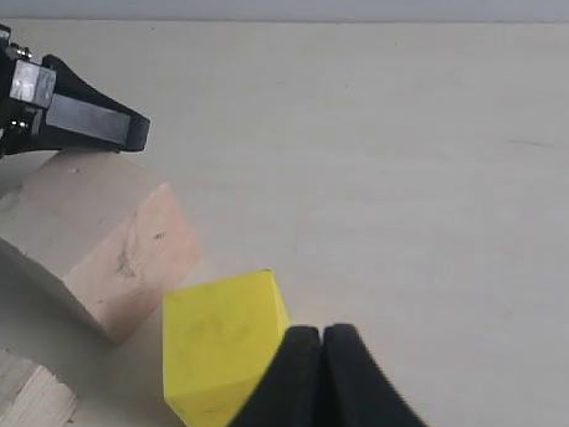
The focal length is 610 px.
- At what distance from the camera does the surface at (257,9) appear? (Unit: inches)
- 22.6 inches
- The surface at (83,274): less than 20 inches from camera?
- Yes
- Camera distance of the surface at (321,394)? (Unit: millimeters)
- 97 millimeters
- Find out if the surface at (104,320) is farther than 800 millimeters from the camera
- No
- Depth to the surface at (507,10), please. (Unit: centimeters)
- 50.5 centimeters
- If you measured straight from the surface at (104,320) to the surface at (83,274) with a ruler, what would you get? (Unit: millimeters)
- 42 millimeters
